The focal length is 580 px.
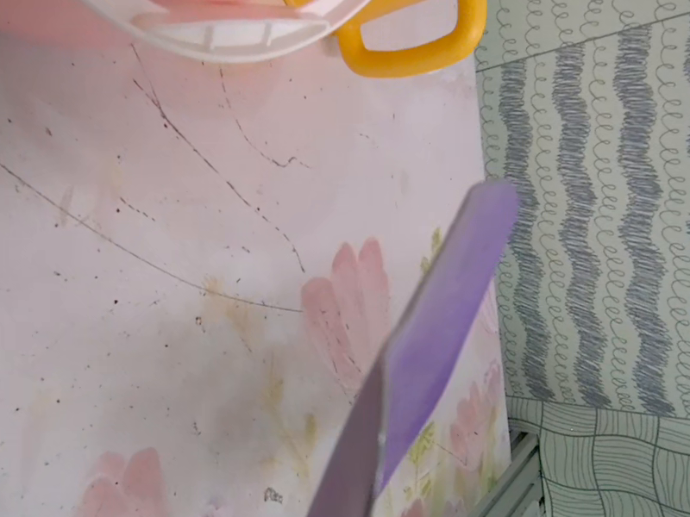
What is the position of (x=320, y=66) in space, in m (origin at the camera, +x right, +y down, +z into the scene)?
(-0.019, -0.119, 0.390)

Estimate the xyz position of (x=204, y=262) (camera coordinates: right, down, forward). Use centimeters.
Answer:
(-7.6, 0.2, 30.0)

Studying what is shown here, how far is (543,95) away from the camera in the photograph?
64.1cm

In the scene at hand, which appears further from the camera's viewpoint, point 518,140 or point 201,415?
point 518,140

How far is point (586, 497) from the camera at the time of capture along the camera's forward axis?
2.236ft

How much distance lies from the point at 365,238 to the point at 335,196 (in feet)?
0.143

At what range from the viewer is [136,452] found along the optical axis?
0.859ft

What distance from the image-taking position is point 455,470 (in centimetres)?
53.2

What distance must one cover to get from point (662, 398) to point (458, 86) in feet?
1.167

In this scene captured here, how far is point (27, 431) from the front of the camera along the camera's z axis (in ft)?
0.719

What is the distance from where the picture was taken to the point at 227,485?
0.307 metres

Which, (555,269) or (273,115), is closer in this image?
(273,115)

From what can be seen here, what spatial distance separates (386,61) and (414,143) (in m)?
0.128

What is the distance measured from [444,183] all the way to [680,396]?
315 mm

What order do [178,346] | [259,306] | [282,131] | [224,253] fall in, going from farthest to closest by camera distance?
1. [282,131]
2. [259,306]
3. [224,253]
4. [178,346]

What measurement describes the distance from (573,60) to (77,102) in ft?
1.713

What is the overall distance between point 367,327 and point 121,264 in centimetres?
20.9

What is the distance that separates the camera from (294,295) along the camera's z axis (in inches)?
14.19

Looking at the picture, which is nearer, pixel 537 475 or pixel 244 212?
pixel 244 212

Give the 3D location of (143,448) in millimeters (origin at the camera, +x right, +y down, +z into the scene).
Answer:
(-97, 85, 265)

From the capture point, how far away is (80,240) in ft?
0.794

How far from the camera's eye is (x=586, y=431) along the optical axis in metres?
0.670

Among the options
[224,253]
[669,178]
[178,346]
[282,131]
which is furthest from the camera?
[669,178]
